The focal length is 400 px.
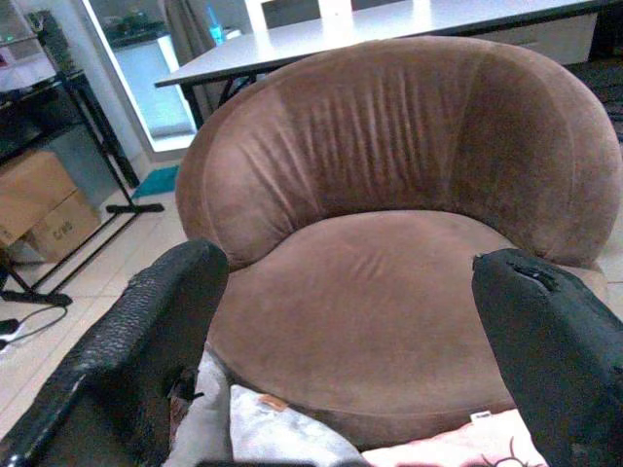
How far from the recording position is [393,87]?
0.888 m

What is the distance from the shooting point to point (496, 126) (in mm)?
770

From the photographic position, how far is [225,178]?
85.5 cm

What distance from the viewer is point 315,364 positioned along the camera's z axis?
25.69 inches

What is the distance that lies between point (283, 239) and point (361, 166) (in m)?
0.257

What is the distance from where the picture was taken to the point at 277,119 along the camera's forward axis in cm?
92.4

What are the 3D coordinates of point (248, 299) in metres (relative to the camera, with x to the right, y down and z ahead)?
(-0.133, 0.137, 0.804)

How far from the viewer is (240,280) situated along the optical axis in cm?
86.9

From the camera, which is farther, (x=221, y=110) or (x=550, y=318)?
(x=221, y=110)

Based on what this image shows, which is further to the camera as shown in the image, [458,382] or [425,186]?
[425,186]

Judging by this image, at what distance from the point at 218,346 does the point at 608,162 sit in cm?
75.2

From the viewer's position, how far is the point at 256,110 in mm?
916

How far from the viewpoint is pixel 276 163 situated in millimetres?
925

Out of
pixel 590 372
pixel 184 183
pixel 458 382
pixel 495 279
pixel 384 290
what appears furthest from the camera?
pixel 184 183

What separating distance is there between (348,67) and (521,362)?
931 millimetres

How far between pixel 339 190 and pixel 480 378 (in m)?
0.533

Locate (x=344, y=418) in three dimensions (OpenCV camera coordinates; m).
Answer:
(0.046, 0.293, 0.618)

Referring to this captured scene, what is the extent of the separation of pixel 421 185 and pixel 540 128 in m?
0.283

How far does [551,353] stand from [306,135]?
0.899 m

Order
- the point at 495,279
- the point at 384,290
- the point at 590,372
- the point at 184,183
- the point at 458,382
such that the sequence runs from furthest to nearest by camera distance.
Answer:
1. the point at 184,183
2. the point at 384,290
3. the point at 458,382
4. the point at 495,279
5. the point at 590,372

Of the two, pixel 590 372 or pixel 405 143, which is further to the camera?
pixel 405 143

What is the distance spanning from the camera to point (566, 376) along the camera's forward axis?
67 millimetres

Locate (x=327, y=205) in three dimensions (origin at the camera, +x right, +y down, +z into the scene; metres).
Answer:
(0.033, -0.065, 0.997)
